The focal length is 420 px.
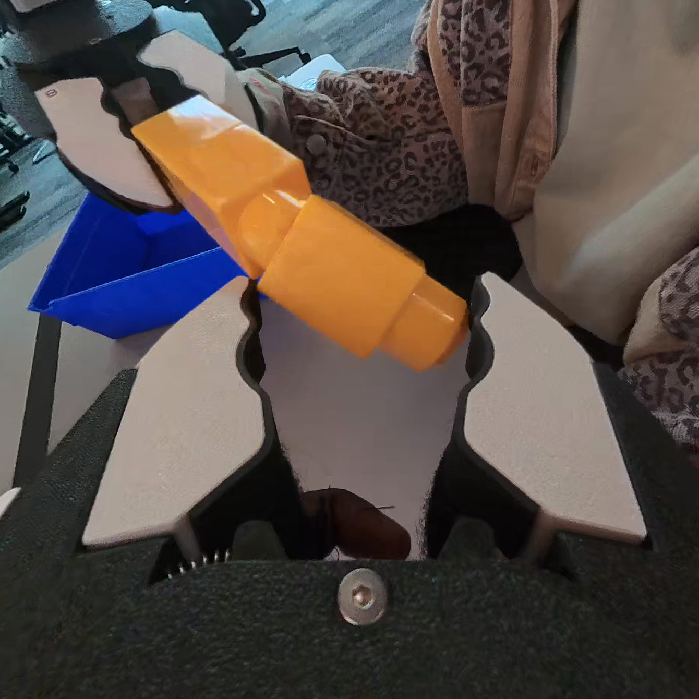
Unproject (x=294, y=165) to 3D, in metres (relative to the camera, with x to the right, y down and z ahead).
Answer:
(-0.017, -0.059, 0.129)

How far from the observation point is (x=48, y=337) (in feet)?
2.07

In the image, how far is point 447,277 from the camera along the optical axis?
1.214 ft

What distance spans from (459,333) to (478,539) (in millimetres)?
66

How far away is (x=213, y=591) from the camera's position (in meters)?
0.06

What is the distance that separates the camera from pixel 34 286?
28.81 inches

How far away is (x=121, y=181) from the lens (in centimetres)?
15.8

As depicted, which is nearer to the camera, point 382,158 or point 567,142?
point 567,142

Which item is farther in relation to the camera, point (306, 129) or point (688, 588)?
point (306, 129)

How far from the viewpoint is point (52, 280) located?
516mm

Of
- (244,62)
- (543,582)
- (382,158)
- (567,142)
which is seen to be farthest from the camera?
(244,62)

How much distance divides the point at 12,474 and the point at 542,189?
64.3 centimetres

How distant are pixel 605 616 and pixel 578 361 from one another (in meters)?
0.05

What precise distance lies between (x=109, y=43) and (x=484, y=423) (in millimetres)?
240

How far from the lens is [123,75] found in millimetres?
203

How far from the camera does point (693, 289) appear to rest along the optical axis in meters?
0.19

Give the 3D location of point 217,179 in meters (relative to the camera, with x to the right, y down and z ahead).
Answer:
(-0.042, -0.055, 0.130)

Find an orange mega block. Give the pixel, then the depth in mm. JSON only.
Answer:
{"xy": [340, 280], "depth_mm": 113}
